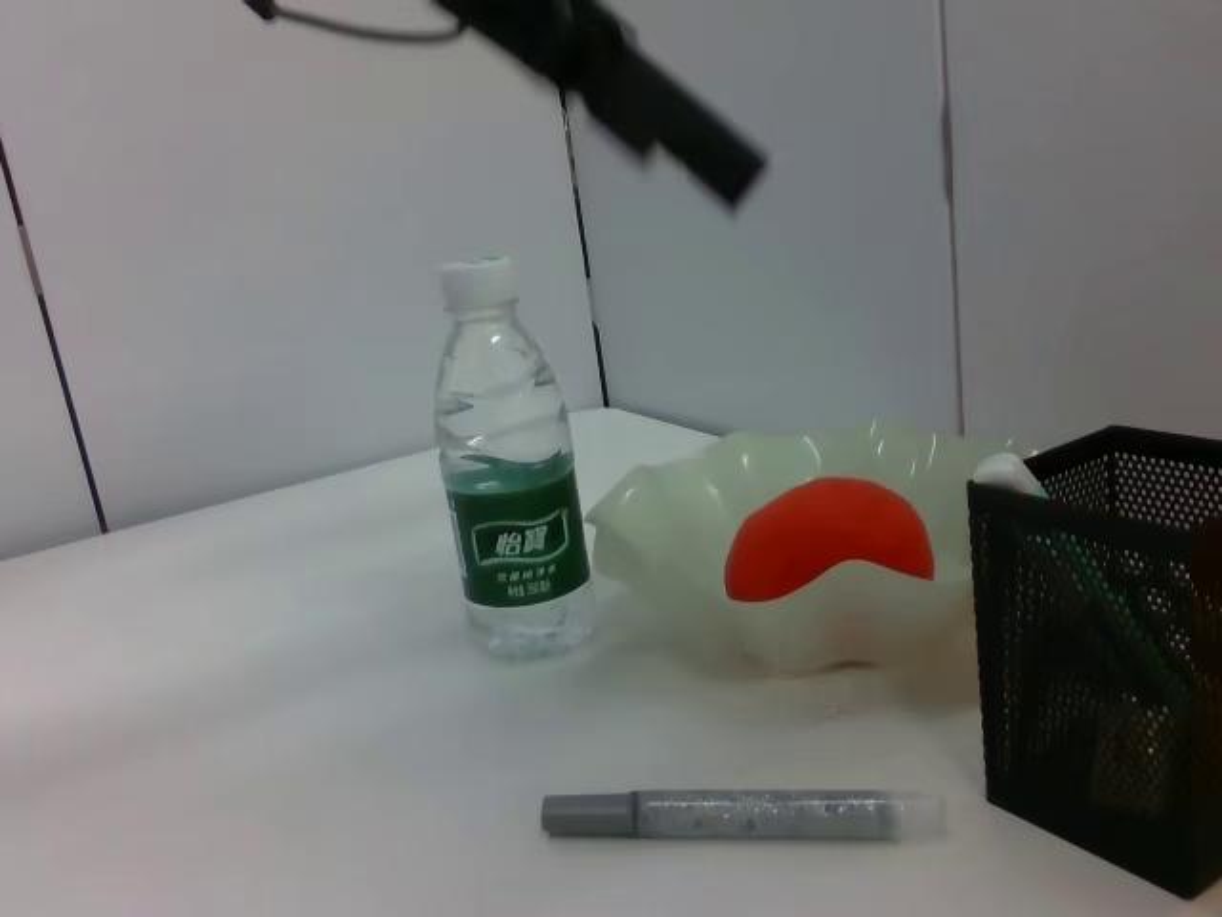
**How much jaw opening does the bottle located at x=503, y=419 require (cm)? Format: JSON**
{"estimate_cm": 5.8}

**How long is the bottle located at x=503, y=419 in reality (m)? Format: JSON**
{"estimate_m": 0.176}

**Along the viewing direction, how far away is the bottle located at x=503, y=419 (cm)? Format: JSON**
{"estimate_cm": 49.4}

